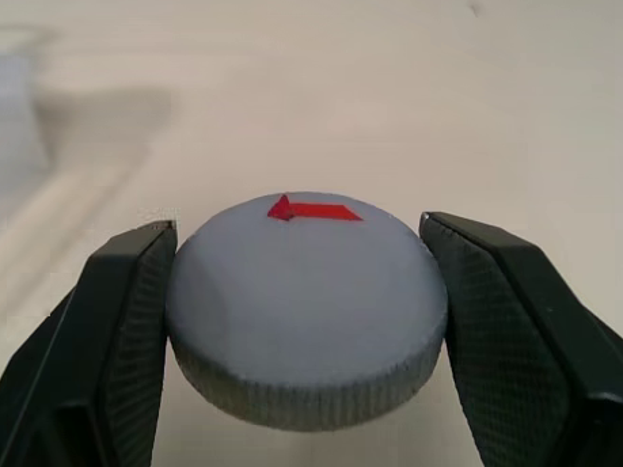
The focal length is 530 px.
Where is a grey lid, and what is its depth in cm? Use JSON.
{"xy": [307, 310], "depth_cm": 8.1}
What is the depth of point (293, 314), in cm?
8.0
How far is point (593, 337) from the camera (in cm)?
6.2
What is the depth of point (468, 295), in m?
0.080
